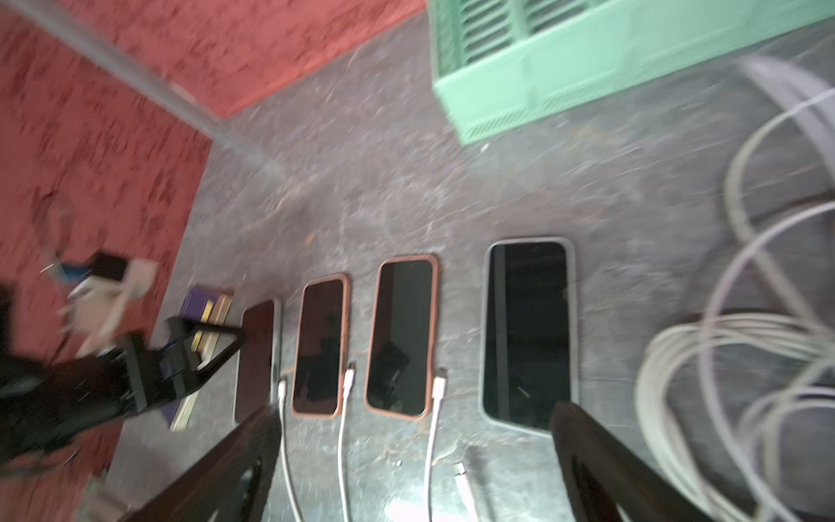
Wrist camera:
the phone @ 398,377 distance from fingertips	21.1 centimeters
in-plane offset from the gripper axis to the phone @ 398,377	left by 1.5 centimeters; down by 14.6 centimeters
